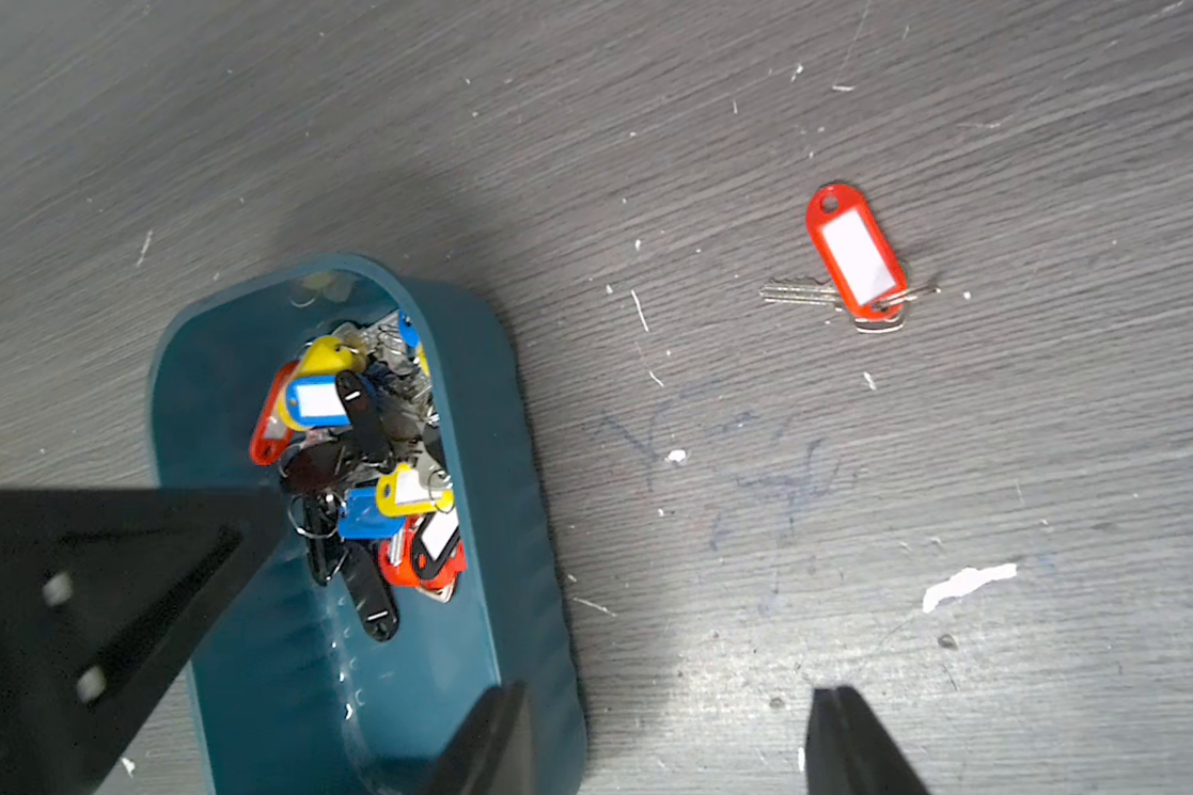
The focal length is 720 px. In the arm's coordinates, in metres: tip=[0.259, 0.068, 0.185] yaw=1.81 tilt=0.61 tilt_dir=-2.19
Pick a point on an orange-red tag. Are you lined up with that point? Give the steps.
Orange-red tag: at (844, 232)
Spot straight below the gripper: (899, 454)
Error right in the image ≈ -0.018 m
Error up in the image ≈ 0.073 m
Image right, in the arm's axes = (cos(yaw), sin(yaw)) = (cos(1.81), sin(1.81)) = (-0.237, 0.972)
Image up, in the arm's axes = (-sin(yaw), cos(yaw)) = (-0.972, -0.237)
Move = error right · image right + error up · image up = -0.018 · (-0.237, 0.972) + 0.073 · (-0.972, -0.237) = (-0.067, -0.035) m
Goal = tip + move = (0.259, 0.068) + (-0.067, -0.035) = (0.192, 0.033) m
Length of the move = √((-0.067)² + (-0.035)²) = 0.076 m
Lined up (within 0.02 m)? 0.076 ≥ 0.02, so no
